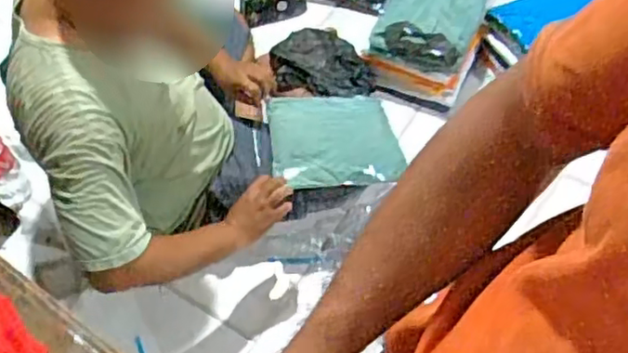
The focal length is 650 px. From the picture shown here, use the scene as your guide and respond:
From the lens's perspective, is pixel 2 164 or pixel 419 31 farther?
pixel 419 31

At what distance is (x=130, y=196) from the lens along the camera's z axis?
3.752 ft

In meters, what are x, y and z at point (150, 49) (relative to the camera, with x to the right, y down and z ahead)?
(-0.348, -0.269, 1.378)

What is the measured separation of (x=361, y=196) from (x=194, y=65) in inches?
19.88

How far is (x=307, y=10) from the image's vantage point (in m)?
2.007

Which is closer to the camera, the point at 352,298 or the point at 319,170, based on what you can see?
the point at 352,298

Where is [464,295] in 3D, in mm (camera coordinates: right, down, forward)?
(102, 81, 441)

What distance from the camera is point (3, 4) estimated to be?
2025 mm

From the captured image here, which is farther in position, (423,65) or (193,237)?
(423,65)

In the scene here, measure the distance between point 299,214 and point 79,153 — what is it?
57.7 centimetres

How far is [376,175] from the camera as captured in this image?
4.772 feet

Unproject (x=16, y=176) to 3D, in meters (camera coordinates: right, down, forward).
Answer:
(-0.737, 0.001, 1.608)

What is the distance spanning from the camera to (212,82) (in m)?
1.469

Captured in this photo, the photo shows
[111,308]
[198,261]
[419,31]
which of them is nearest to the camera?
[198,261]

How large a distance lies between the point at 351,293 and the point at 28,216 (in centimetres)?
133.5

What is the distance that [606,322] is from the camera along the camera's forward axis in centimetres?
26.8

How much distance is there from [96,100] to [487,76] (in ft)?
3.677

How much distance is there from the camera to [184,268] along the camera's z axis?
1195 mm

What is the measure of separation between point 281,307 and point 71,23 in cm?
76.8

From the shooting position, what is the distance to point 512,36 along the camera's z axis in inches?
70.08

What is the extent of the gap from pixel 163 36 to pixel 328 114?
397 mm

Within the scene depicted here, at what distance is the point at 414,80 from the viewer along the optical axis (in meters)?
1.743

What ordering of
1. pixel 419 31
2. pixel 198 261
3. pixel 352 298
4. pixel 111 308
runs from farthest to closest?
pixel 419 31
pixel 111 308
pixel 198 261
pixel 352 298
